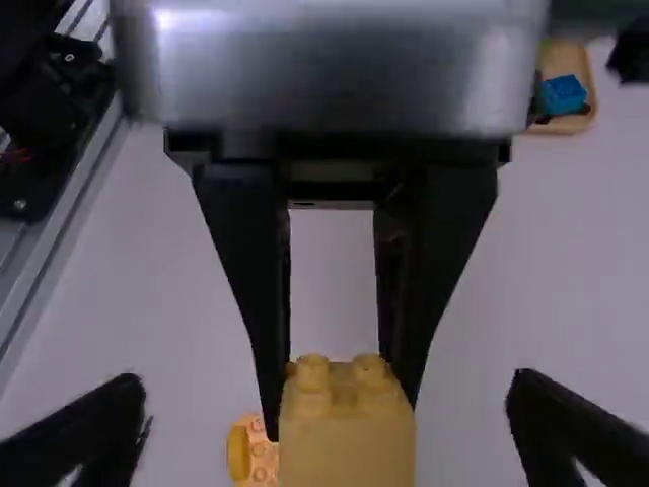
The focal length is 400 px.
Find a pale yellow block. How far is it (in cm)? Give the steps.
Pixel: (348, 428)
Edges: (280, 421), (414, 421)
Size in pixels = 414 − 280 = 134 px
Actual size ≈ 3.0 cm
Depth = focal length × actual size / size in pixels = 400 × 3.0 / 134 = 9.0 cm
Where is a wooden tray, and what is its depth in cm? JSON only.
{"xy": [562, 56], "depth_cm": 44.5}
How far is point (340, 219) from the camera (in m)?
0.381
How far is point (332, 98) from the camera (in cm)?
8.4
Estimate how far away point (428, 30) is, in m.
0.082
